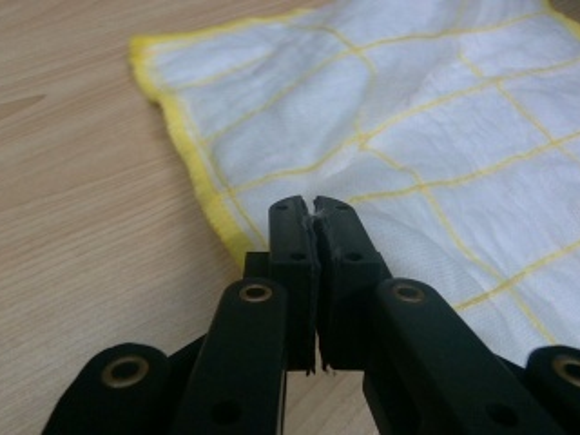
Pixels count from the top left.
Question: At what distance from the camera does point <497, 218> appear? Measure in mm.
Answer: 177 millimeters

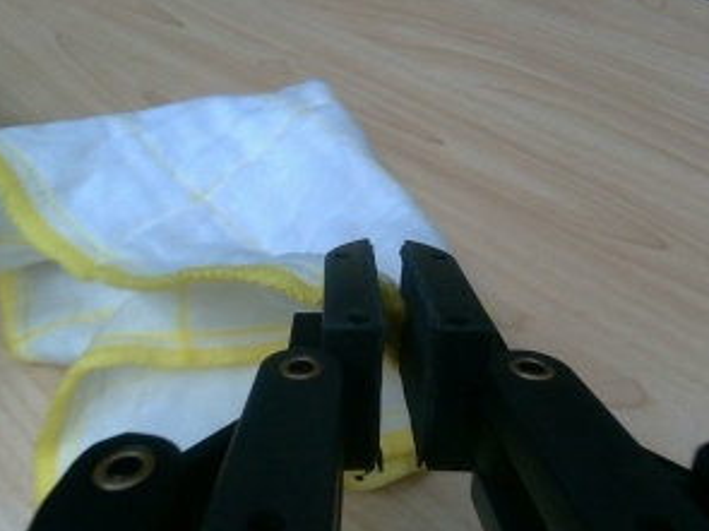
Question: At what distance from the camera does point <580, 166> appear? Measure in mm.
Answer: 226 millimeters

